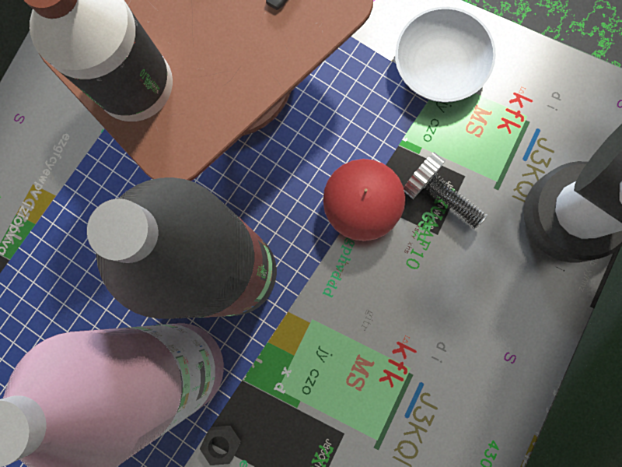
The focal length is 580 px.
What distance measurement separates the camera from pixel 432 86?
0.598 meters

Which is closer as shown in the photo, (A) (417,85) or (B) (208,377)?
(B) (208,377)

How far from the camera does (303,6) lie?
491mm

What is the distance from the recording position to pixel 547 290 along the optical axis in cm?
57.0

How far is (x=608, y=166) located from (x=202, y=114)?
313 millimetres

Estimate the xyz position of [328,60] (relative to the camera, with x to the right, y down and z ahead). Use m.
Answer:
(0.019, -0.183, 0.612)

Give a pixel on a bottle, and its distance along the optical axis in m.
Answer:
(179, 253), 0.314 m

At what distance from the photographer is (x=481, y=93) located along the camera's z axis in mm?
599

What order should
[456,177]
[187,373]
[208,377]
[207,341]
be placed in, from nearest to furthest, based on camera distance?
[187,373] < [208,377] < [207,341] < [456,177]

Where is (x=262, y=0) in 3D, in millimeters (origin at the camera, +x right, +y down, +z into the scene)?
(-42, -199, 493)

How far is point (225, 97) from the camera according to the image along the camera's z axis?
48.3cm

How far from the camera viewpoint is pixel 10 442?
26.8 cm

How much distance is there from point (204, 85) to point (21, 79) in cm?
26.9

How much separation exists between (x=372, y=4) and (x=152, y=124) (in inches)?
8.33

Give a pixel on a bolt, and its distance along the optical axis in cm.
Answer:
[442,191], 55.7 cm

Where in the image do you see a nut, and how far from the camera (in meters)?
(211, 453), 0.553 meters

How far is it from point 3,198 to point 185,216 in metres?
0.385

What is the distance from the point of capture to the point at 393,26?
0.613 m

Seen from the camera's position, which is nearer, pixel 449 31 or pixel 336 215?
pixel 336 215

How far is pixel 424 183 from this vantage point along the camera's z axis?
0.544 meters
